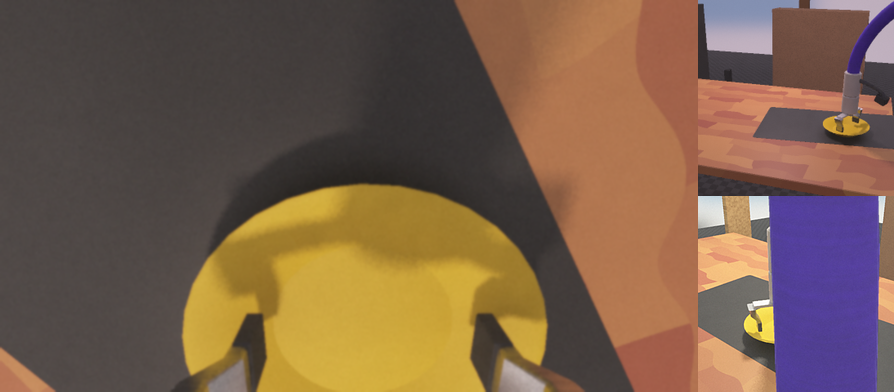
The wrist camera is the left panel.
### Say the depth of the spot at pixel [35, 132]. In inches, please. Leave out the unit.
5.0

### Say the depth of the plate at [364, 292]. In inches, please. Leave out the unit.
5.8

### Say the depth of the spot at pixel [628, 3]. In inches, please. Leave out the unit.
4.5

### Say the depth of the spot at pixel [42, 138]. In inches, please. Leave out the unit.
5.1

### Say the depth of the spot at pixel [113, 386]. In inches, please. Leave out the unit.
6.7

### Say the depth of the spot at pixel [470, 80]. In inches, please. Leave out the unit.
4.8

